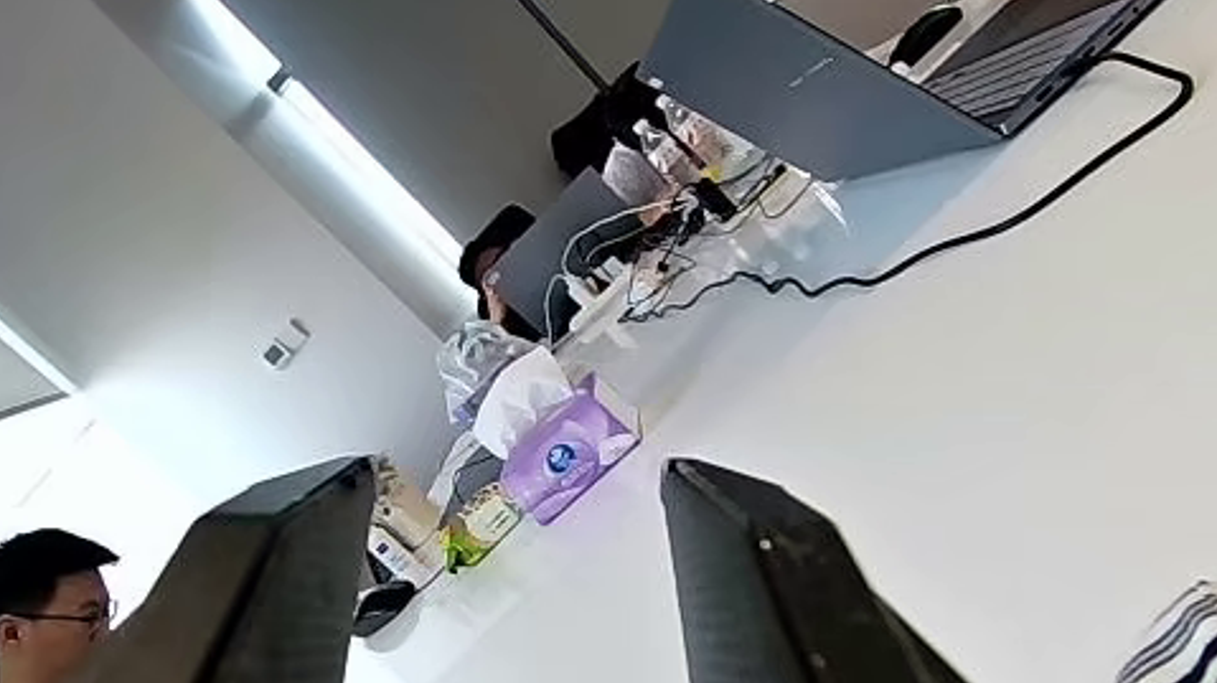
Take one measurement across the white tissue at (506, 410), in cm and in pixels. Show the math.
Physical size ≈ 10.6 cm
Opposite edges: (477, 438), (557, 364)
Size in the image = √((557 − 477)² + (438 − 364)²) = 109 px
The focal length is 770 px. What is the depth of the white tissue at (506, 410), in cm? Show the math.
Depth = focal length × physical size / size in the image = 770 × 10.6 / 109 = 74.9 cm
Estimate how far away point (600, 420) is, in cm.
64.6
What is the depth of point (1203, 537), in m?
0.20
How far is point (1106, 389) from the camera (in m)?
0.27
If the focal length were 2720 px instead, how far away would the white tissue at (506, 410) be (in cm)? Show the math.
Depth = focal length × physical size / size in the image = 2720 × 10.6 / 109 = 264.5 cm
